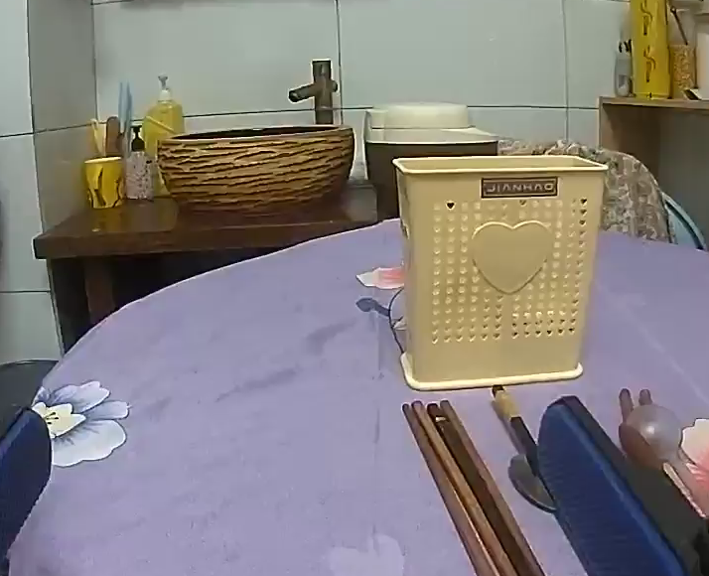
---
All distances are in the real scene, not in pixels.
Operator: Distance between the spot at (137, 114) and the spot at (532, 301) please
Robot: 1.191 metres
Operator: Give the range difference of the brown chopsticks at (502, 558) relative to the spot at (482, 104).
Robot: -1.181 metres
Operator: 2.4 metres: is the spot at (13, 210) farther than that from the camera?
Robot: no
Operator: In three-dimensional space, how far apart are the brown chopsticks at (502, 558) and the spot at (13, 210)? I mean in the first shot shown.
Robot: 1.030 metres
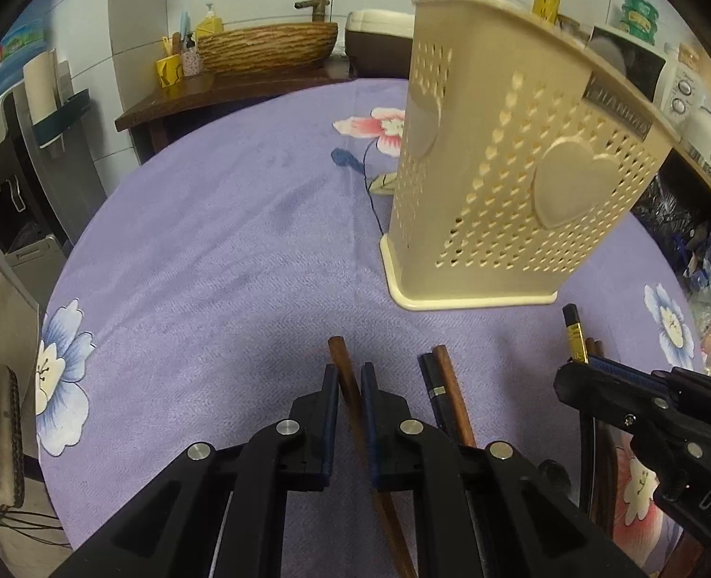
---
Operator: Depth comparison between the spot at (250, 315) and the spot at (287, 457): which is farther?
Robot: the spot at (250, 315)
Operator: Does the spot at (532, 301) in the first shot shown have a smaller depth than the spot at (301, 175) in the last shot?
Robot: no
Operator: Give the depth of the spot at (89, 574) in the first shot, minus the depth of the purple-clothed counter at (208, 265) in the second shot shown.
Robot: 0.073 metres
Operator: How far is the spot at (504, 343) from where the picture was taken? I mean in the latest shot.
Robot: 0.156 metres
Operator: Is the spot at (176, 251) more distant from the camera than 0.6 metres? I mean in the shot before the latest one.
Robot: yes
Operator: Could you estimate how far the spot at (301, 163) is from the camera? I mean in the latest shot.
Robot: 0.246 metres
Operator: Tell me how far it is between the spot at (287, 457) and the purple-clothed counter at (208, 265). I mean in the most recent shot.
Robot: 0.141 metres
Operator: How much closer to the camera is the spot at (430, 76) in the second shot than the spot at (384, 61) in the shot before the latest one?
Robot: 1.291 metres
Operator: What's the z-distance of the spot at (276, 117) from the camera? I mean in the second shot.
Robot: 0.315 metres
